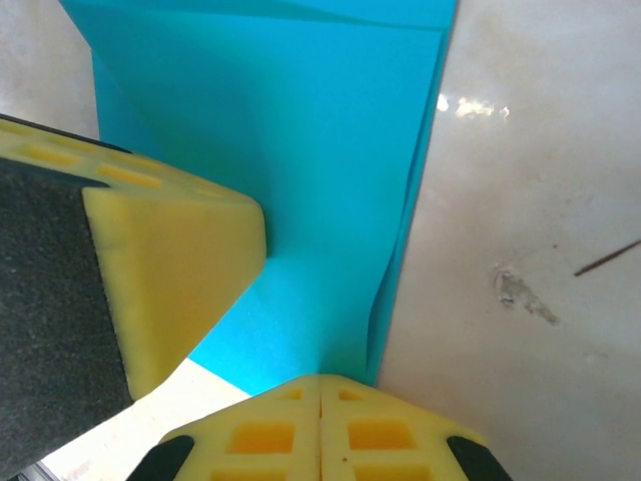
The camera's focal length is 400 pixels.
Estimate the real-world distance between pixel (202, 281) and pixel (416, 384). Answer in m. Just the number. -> 0.047
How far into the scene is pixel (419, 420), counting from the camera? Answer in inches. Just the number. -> 2.7
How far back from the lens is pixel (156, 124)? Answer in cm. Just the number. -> 9.9
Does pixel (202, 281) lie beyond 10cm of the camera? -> No
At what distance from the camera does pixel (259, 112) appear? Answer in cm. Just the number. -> 8.2
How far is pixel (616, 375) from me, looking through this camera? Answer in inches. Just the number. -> 2.4
